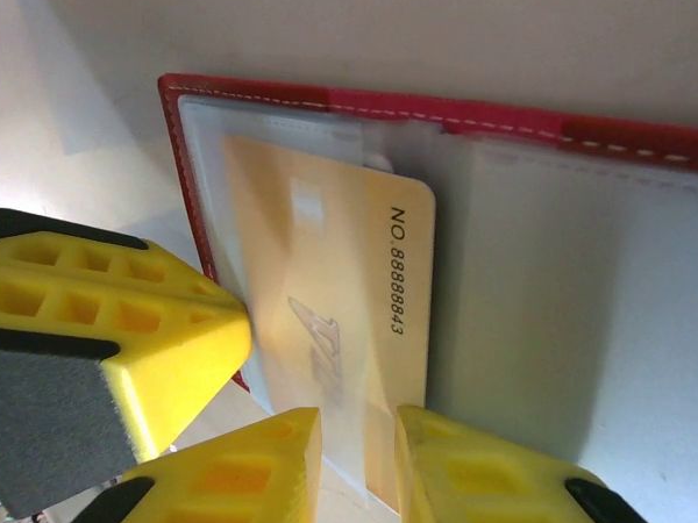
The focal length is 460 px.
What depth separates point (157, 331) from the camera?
0.10 meters

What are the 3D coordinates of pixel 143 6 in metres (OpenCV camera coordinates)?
(-0.055, -0.068, 0.122)

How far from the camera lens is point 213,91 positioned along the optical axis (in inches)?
4.18

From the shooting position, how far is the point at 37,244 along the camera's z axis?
0.11 meters

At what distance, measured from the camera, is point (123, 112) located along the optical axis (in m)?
0.15

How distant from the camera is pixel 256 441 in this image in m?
0.07

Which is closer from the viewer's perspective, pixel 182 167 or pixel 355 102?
pixel 355 102

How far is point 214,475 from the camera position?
0.07m

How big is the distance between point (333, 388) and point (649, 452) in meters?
0.07

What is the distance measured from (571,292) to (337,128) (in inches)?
1.90

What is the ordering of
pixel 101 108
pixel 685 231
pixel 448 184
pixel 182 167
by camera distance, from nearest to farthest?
pixel 685 231 → pixel 448 184 → pixel 182 167 → pixel 101 108

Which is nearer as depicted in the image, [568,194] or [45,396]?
[568,194]

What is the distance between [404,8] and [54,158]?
0.745ft

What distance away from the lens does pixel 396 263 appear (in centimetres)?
8.3

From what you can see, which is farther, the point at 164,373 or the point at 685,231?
the point at 164,373

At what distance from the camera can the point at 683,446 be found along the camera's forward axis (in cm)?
6.5

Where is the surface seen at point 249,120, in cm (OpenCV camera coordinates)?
(-2.1, -3.0, 9.7)

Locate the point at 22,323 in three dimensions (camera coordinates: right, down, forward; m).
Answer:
(-0.066, 0.013, 0.092)

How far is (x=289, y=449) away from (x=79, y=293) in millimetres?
66

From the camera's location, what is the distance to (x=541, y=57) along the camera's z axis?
0.199ft

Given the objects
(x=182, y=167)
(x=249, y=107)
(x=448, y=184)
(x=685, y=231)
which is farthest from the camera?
(x=182, y=167)

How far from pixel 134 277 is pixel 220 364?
33 mm
